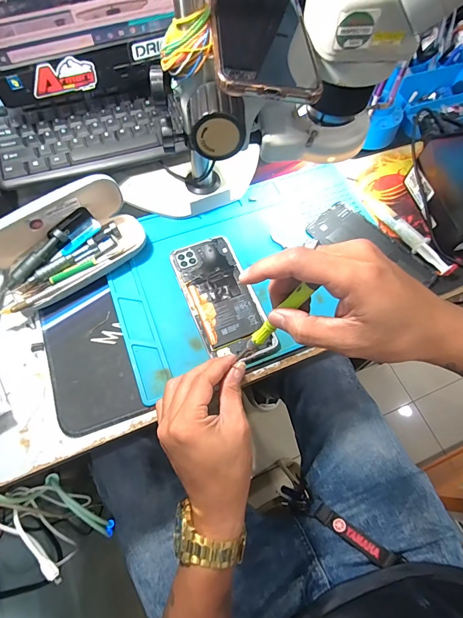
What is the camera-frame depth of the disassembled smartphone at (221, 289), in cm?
39.4
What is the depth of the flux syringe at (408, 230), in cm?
43.5
